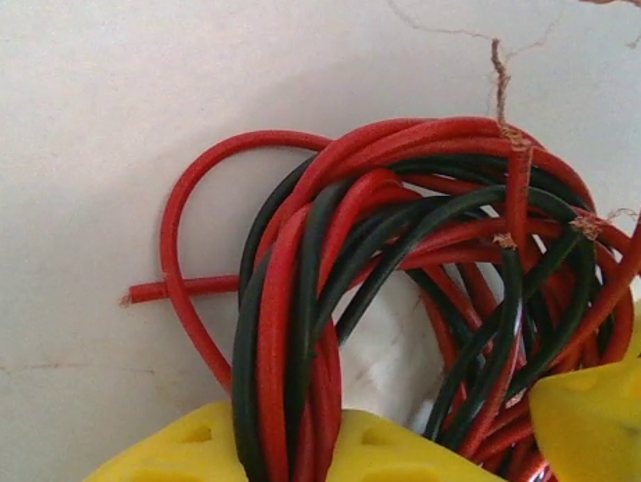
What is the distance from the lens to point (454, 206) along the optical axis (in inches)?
3.91

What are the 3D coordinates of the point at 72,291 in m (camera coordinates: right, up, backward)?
(-0.044, -0.009, -0.093)

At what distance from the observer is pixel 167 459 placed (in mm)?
73

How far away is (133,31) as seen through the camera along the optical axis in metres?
0.099

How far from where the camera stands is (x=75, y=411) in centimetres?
9.3

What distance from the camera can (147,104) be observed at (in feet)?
0.328

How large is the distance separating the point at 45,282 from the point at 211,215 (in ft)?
0.106

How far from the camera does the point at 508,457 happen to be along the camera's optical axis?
0.121 metres

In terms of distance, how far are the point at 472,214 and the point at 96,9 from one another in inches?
3.15

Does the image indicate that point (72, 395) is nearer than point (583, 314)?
Yes

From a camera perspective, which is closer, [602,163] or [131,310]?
[131,310]

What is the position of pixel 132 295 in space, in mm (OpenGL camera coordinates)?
(-34, -10, -97)

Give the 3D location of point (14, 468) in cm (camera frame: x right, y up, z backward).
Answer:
(-5.2, -3.9, -8.9)

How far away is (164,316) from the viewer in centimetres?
10.1

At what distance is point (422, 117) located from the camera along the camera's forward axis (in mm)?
129

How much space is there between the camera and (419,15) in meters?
0.129

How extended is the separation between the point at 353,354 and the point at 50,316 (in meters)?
0.062

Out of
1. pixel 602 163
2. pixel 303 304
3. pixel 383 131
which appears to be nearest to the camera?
pixel 303 304

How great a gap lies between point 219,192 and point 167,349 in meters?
0.032

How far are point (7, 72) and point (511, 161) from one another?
91mm

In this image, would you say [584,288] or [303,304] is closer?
[303,304]

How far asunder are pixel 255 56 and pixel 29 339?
0.225 ft

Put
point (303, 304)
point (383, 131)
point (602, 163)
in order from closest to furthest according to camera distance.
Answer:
point (303, 304) < point (383, 131) < point (602, 163)
